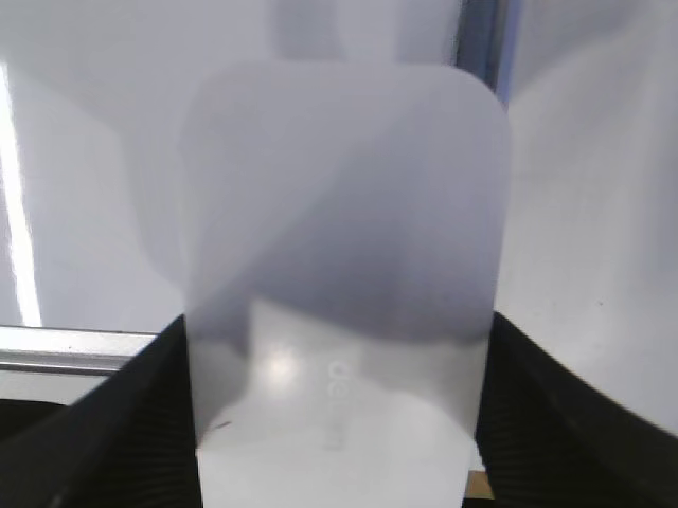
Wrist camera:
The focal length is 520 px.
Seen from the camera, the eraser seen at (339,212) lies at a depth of 3.8 in.
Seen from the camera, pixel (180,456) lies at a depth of 3.9 in.
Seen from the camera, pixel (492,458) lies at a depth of 4.1 in.
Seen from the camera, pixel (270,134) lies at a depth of 3.6 in.
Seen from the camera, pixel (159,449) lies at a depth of 3.5 in.
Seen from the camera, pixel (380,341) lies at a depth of 4.1 in.
